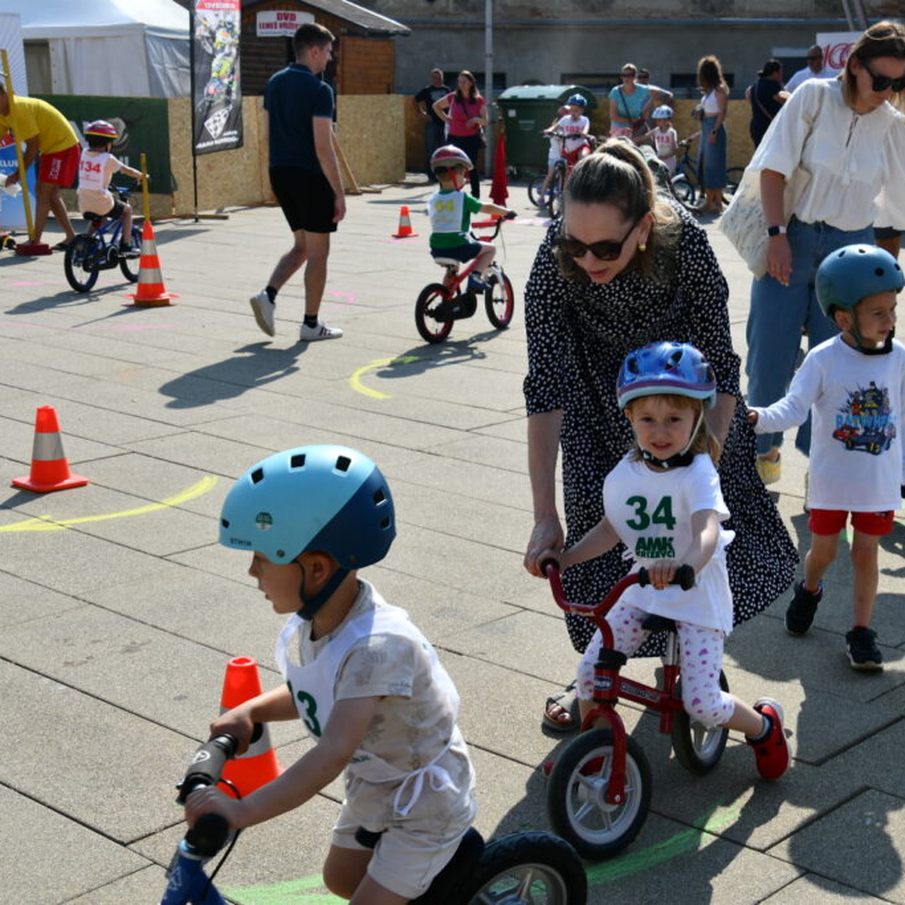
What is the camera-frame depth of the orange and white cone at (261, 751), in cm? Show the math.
Edge pixels: (228, 662), (256, 789)
Real size across the line of sight ~ 36.5 cm
Apparent size = sqrt((256 - 228)**2 + (789 - 662)**2) = 130 px
Focal length ~ 1400 px
Depth = focal length * real size / apparent size = 1400 * 36.5 / 130 = 393.1 cm
